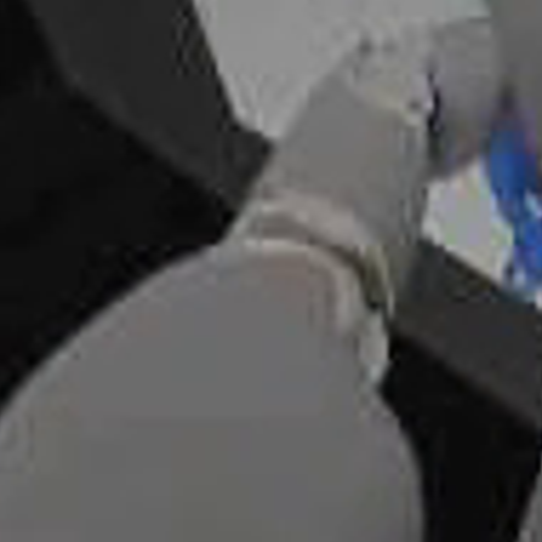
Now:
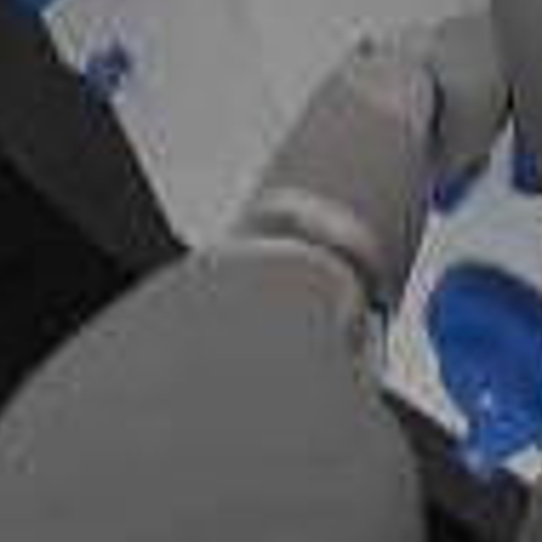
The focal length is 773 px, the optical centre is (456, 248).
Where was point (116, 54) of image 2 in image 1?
out of view
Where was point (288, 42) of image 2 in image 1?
out of view
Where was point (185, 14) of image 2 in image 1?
out of view
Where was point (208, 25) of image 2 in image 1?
out of view
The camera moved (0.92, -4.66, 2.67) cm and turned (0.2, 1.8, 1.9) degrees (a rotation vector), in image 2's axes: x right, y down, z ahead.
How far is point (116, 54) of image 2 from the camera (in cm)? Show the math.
In image 1: out of view, so can't triangulate
Depth ≈ 24.2 cm
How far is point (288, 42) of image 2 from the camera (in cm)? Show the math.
In image 1: out of view, so can't triangulate
Depth ≈ 19.5 cm
